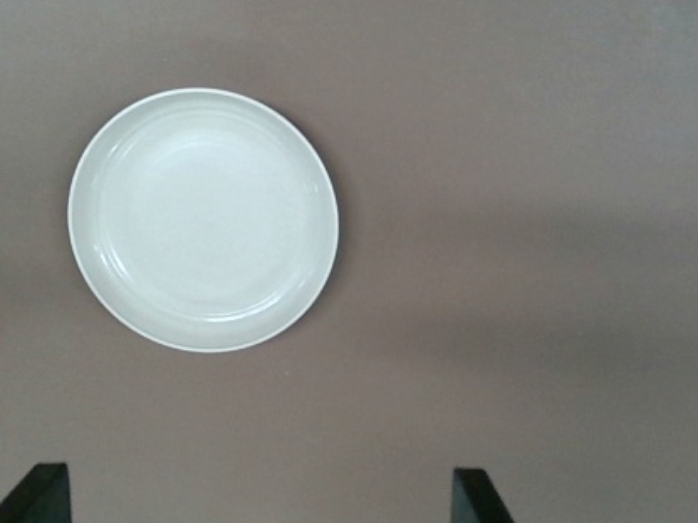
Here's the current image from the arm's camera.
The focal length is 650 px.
- What is the depth value of the surface at 141,121? (in cm) Just the number.
= 45.3
- How far from the camera would you say the surface at 576,282 is? (in cm) Just the number.
= 51.4
- Which is closer: the surface at 636,418, the surface at 369,59?
= surface at 369,59
- Give me the depth of the surface at 151,190. (in cm) Just the number.
= 47.6
- Quick one: depth of the surface at 146,161? (in cm) Just the number.
= 46.8
- Please tell me the depth of the surface at 522,71 as seen from the camera. (in cm) Just the number.
= 46.9
- dist the surface at 636,418 to the surface at 141,121? (in cm) Just the number.
= 45.7
